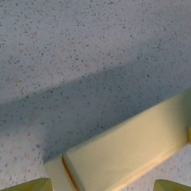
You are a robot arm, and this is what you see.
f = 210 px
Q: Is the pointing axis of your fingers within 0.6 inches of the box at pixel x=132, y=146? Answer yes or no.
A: no
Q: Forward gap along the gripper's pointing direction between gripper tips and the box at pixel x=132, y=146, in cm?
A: 6.2
